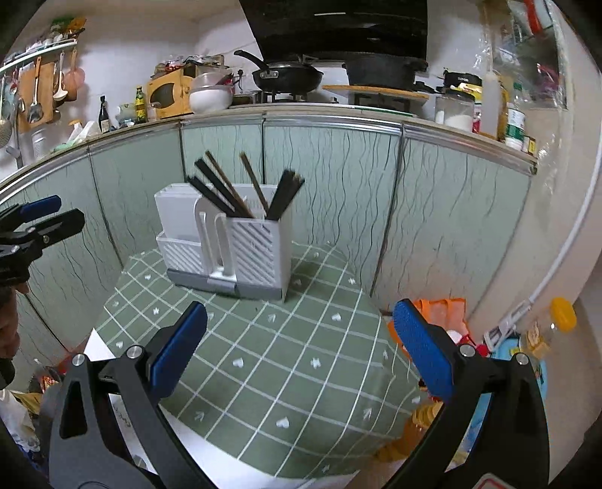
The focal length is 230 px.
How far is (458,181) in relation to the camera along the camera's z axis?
0.521 metres

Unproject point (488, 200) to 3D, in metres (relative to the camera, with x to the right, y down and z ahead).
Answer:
(0.552, -0.116, 0.497)

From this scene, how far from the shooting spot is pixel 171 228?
375 millimetres

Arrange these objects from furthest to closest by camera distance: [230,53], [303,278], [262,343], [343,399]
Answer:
[230,53] → [303,278] → [262,343] → [343,399]

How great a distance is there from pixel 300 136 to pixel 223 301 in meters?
0.540

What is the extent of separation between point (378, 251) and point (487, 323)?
1.592 ft

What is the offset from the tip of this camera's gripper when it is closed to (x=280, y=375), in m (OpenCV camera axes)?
(-0.026, 0.149, 0.150)

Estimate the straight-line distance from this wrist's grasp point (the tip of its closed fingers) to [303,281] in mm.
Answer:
324

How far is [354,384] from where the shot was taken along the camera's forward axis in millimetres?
261

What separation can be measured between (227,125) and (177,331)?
0.849 meters

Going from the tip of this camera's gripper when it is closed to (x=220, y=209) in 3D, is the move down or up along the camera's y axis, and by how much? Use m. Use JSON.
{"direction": "up", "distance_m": 0.080}

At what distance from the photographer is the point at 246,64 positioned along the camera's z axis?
1133 mm

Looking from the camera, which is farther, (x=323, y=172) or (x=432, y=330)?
(x=323, y=172)

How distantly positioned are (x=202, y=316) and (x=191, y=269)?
1.060ft

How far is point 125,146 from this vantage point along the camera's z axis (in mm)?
642

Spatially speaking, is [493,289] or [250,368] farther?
[493,289]

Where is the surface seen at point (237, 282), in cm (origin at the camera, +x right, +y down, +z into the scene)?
(-10.4, 7.1, 38.2)

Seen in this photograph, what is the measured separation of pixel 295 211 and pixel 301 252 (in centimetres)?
31.5

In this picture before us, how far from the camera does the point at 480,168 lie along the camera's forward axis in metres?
0.474

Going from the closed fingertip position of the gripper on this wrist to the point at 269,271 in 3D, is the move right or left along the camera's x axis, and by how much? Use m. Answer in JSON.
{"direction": "left", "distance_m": 0.047}

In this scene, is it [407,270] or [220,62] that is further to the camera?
[220,62]

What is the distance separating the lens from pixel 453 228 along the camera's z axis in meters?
0.585

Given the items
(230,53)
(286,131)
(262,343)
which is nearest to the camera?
(262,343)

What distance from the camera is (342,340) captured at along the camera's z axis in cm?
33.0

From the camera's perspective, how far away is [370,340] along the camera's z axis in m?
0.325

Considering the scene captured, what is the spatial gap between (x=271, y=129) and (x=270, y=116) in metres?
0.046

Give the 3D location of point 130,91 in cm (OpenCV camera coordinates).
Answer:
(-103.1, -90.9, 90.8)
